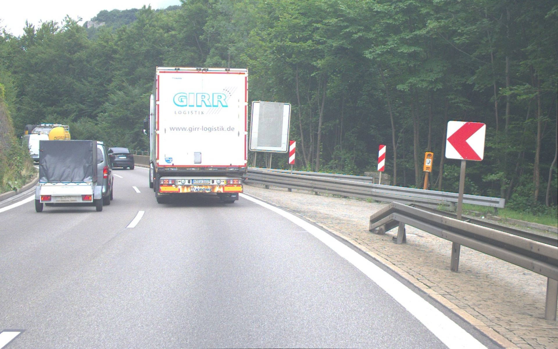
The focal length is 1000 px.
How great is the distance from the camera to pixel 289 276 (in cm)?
1242

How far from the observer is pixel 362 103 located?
66.0 m

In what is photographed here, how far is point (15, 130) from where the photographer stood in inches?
1938

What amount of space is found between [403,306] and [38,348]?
3823 millimetres

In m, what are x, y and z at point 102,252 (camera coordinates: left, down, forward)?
(2.69, 1.25, 15.33)

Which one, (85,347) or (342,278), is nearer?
(85,347)

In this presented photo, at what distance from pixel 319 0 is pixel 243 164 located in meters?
24.4

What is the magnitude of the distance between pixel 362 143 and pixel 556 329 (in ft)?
172

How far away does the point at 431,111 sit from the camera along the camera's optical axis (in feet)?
179

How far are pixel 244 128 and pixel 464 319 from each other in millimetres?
18289

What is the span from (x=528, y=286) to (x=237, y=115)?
15112mm

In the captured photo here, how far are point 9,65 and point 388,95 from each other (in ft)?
79.7

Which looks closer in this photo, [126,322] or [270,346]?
[270,346]

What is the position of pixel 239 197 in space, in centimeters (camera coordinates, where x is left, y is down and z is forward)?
(113, 77, 2961)

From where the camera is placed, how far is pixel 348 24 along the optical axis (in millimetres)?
46684

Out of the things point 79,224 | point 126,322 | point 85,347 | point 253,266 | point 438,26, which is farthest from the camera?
point 438,26

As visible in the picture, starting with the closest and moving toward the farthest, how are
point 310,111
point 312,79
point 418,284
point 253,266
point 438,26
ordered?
point 418,284 → point 253,266 → point 438,26 → point 310,111 → point 312,79

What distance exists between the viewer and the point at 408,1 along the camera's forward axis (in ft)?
151

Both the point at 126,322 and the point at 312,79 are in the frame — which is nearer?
the point at 126,322

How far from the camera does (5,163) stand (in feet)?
115

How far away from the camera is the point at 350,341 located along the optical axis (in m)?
8.13

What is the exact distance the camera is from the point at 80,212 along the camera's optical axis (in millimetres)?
24212

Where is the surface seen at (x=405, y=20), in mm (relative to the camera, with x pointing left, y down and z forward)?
(-5883, -6843, 45738)
